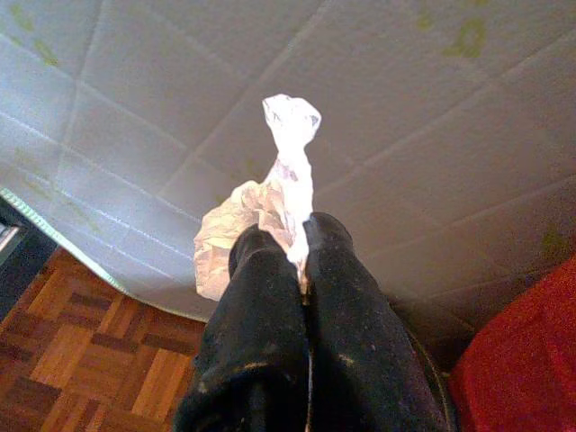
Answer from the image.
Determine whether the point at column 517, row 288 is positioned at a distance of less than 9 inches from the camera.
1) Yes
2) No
2) No
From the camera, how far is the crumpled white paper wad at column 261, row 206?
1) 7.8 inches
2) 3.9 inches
2) 3.9 inches
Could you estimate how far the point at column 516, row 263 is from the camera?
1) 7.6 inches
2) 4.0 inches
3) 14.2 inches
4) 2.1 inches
3) 14.2 inches
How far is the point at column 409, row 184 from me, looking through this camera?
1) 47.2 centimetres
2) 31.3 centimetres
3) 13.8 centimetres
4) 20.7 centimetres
2) 31.3 centimetres
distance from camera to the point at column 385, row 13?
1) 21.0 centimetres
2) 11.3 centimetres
1) 21.0 centimetres
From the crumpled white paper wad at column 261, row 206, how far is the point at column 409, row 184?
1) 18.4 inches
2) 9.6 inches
2) 9.6 inches
